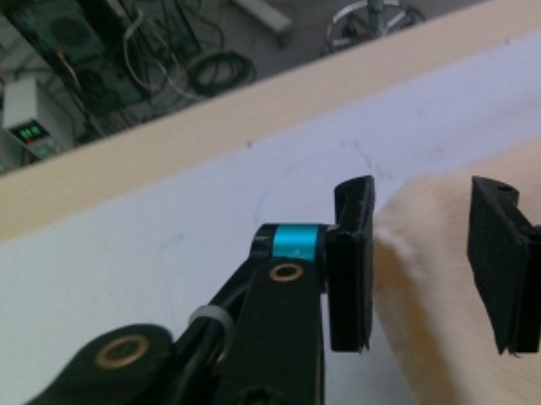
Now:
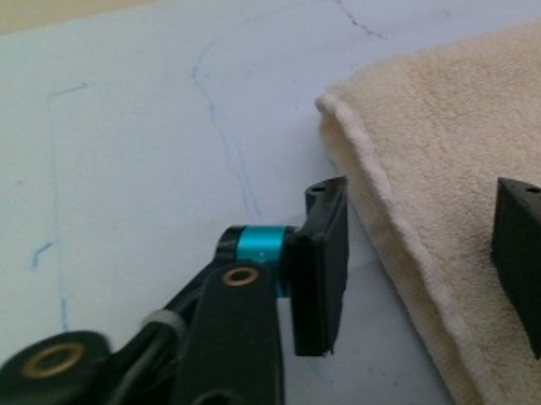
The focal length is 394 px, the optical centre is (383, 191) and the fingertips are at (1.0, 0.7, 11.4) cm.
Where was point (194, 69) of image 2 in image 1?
[256, 216]
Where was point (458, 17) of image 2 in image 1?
[450, 153]
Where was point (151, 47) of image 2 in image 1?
[223, 199]
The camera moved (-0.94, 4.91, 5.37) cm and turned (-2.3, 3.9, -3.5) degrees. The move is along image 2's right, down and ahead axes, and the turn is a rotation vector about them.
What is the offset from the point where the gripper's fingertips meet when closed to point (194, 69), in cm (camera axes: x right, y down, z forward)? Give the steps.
Match in image 1: (256, 216)
Lens distortion: small
Corrected for the turn = (256, 216) rotated by (2.3, -3.9, 3.5) degrees = (225, 192)
Parallax in y = 192 - 69 = 123 px
Pixels from centre = 192 - 191 = 1 px
Depth = (focal length · move down - pixels from centre · move ahead) / parallax = (394 · 4.91 - 1 · 5.37) / 123 = (1934.54 - 5.37) / 123 = 1929.17 / 123 = 15.7 cm
Right of the camera = (x - centre x) · depth / focal length = (194 - 383) · 15.7 / 394 = -7.5 cm
Down from the camera = (y - centre y) · depth / focal length = (69 - 191) · 15.7 / 394 = -4.9 cm
From the fingertips = (right, down, depth) - fingertips = (-7.5, -4.9, 15.7) - (1.0, 0.7, 11.4) = (-8.5, -5.6, 4.3) cm
Between the fingers? no
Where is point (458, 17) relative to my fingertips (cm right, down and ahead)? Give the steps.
Match in image 1: (450, 153)
Lens distortion: small
Corrected for the turn = (450, 153) rotated by (2.3, -3.9, 3.5) degrees = (426, 141)
Parallax in y = 141 - 17 = 124 px
Pixels from centre = 141 - 191 = -50 px
Depth = (focal length · move down - pixels from centre · move ahead) / parallax = (394 · 4.91 - (-50) · 5.37) / 124 = (1934.54 - (-268.5)) / 124 = 2203.04 / 124 = 17.8 cm
Right of the camera = (x - centre x) · depth / focal length = (458 - 383) · 17.8 / 394 = 3.4 cm
Down from the camera = (y - centre y) · depth / focal length = (17 - 191) · 17.8 / 394 = -7.9 cm
From the fingertips = (right, down, depth) - fingertips = (3.4, -7.9, 17.8) - (1.0, 0.7, 11.4) = (2.4, -8.6, 6.4) cm
Between the fingers? no
